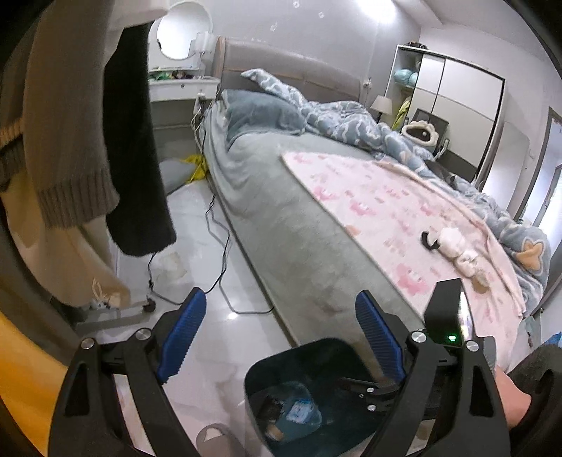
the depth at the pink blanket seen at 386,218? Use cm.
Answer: Around 44.6 cm
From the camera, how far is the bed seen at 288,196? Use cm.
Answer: Around 54.8 cm
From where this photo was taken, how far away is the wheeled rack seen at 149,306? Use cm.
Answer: Around 58.0 cm
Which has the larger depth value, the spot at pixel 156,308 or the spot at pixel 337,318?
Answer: The spot at pixel 156,308
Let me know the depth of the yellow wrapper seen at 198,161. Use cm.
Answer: Around 138.1 cm
